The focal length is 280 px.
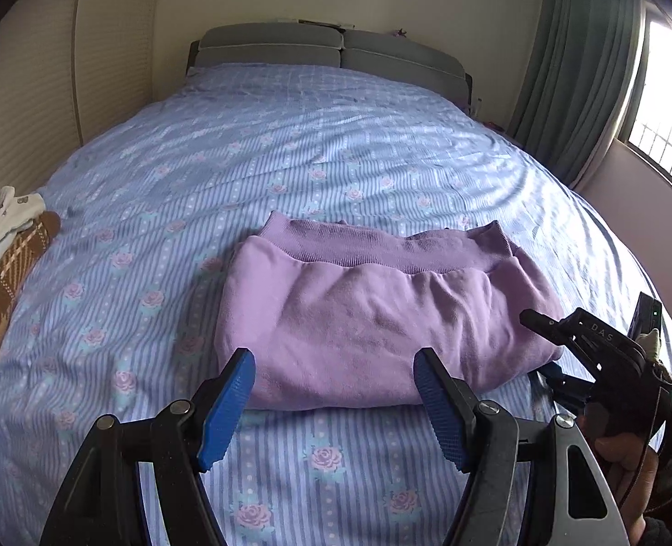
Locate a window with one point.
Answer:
(667, 115)

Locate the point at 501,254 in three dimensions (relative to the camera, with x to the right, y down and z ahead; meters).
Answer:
(0.196, -0.023, 0.292)

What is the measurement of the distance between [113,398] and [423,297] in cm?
26.8

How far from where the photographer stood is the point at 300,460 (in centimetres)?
15.3

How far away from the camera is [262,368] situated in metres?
0.17

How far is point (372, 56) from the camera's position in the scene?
1348mm

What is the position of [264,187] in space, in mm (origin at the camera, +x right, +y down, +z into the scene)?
(-92, -110, 341)

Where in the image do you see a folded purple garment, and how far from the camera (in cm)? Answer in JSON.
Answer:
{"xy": [374, 307], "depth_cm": 21.8}

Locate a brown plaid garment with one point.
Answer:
[13, 280]

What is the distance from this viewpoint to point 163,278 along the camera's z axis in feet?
0.75

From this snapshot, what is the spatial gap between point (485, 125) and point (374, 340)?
2441mm

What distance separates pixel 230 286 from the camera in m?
0.20

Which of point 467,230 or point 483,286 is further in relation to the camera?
point 467,230

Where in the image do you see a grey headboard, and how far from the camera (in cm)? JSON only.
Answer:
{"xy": [328, 49], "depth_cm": 130.9}

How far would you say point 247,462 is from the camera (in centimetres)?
14.4

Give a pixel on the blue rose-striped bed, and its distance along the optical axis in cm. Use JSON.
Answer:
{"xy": [292, 161], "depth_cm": 41.1}

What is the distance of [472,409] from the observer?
0.232 feet

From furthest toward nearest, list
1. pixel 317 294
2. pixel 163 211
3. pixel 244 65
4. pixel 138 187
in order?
pixel 244 65 > pixel 138 187 > pixel 163 211 > pixel 317 294

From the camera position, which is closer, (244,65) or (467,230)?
(467,230)

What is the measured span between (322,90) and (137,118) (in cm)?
70.9

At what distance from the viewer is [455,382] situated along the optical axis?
8.5cm

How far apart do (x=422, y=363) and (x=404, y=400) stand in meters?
0.09
